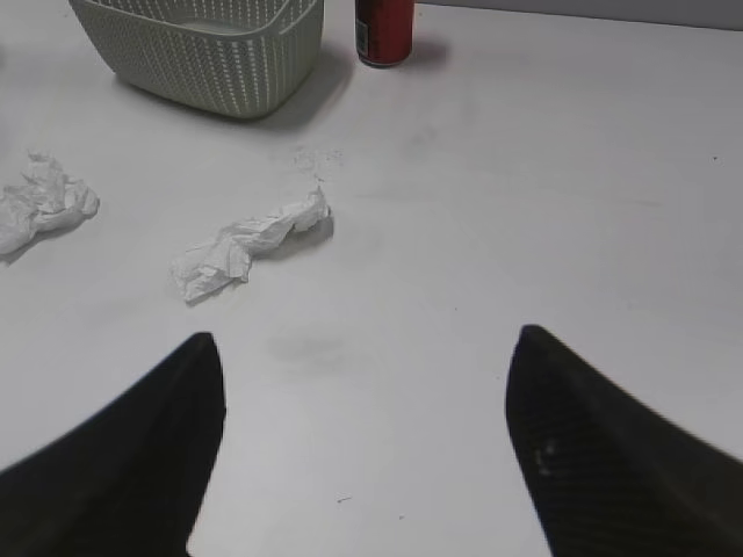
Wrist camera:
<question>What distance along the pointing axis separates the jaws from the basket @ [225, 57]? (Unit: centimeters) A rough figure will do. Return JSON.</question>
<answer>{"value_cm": 37}</answer>
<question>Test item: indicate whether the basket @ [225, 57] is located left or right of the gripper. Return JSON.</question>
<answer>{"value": "left"}</answer>
